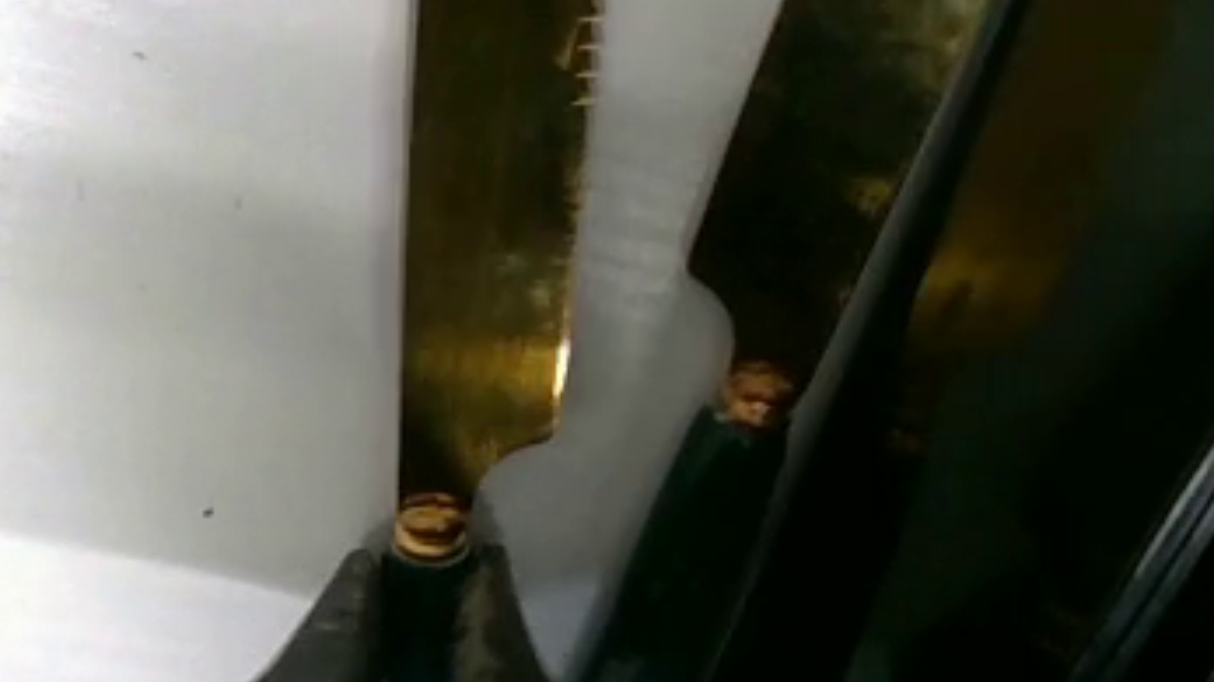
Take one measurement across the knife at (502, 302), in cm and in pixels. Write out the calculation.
True size ≈ 1.6 cm
Endpoints: (404, 297), (568, 306)
Size in pixels = √((568 - 404)² + (306 - 297)²) = 164 px
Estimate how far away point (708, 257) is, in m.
0.13
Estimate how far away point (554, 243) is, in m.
0.13
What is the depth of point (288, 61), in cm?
11.9
